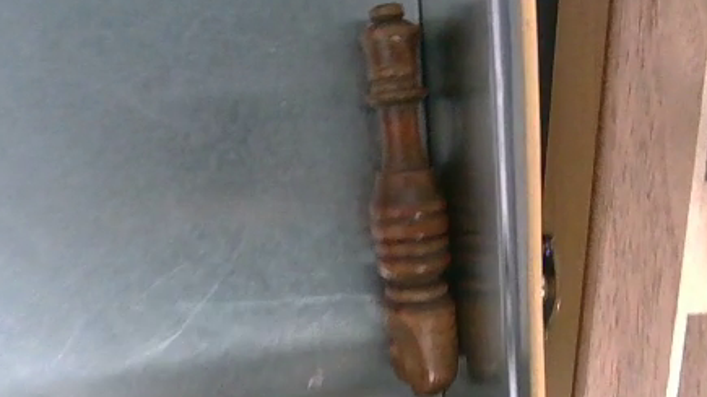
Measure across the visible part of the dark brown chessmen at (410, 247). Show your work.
Real size: about 8.4 cm
Edge pixels: (392, 3), (422, 394)
Size in pixels = sqrt((422 - 392)^2 + (394 - 3)^2) = 392 px
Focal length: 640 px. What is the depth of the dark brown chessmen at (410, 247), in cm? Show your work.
Distance from the camera = focal length * real size / size in pixels = 640 * 8.4 / 392 = 13.7 cm
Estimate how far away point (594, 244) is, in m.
0.14
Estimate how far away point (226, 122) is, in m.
0.14
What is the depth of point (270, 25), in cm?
14.0
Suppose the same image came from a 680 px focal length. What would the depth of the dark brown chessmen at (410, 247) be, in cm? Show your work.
Distance from the camera = focal length * real size / size in pixels = 680 * 8.4 / 392 = 14.6 cm
